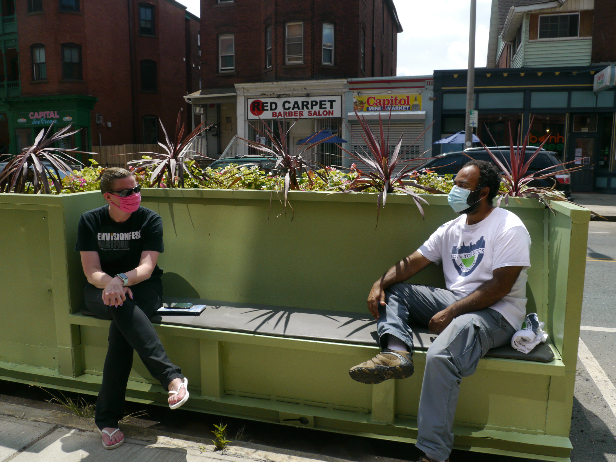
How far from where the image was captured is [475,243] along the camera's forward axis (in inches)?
116

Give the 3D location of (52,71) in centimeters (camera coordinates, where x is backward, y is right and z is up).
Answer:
(-2625, -1368, 853)

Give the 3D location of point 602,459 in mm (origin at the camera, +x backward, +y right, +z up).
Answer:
(-2863, 1722, -1337)

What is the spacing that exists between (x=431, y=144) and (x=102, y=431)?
18470 millimetres

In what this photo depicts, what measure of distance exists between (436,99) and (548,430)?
1923 cm

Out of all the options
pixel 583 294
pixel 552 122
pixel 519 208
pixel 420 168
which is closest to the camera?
pixel 519 208

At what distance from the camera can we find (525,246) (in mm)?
2762

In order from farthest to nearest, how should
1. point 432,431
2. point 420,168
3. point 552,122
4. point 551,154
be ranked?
point 552,122 > point 551,154 > point 420,168 > point 432,431

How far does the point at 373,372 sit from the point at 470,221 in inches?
44.7

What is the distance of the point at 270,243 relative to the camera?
3.62 metres

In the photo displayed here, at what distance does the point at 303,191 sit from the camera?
347 cm

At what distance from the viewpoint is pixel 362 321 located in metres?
3.22

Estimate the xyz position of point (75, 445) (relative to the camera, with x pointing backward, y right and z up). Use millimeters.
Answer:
(-2906, -1378, -1272)

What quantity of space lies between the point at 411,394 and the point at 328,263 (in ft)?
3.58

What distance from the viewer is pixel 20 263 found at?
361 centimetres

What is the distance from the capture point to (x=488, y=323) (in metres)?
2.69

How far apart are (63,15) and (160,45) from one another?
17.9 feet

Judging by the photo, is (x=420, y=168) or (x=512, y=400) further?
(x=420, y=168)

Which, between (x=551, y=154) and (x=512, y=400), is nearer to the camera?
(x=512, y=400)

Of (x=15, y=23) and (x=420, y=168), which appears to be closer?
(x=420, y=168)

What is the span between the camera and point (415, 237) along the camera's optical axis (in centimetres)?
337

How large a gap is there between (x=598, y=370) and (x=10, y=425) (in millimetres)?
4393

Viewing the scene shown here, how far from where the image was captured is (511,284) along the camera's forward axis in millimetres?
2742
